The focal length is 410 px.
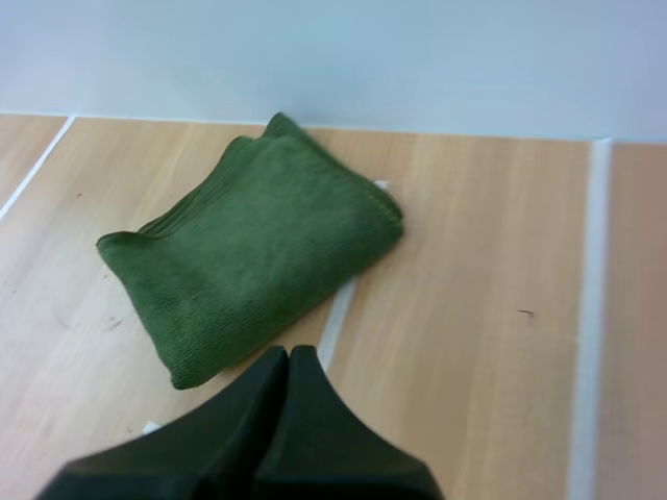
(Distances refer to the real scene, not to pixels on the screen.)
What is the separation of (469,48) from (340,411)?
0.28 m

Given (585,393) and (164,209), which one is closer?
(585,393)

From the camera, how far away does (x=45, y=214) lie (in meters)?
0.45

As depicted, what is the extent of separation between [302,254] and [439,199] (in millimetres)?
119

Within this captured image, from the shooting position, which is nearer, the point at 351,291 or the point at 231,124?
the point at 351,291

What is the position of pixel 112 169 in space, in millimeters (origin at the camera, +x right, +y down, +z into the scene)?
(-259, -96, 458)

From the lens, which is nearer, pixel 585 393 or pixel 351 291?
pixel 585 393

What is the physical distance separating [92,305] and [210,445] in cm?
37.4

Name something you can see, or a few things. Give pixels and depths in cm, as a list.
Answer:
- towel [255,245]: 32.6 cm

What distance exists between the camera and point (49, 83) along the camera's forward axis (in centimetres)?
48.4

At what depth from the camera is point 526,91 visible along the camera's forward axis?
0.29 metres

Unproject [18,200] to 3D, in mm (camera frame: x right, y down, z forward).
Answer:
(-382, -63, 478)

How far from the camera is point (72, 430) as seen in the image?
31.5cm

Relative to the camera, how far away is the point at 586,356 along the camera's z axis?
0.25m

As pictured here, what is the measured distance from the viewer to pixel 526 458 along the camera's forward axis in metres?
0.23

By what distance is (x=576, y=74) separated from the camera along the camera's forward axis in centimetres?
27.1

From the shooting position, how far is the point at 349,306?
0.30m

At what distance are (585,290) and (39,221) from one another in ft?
1.75
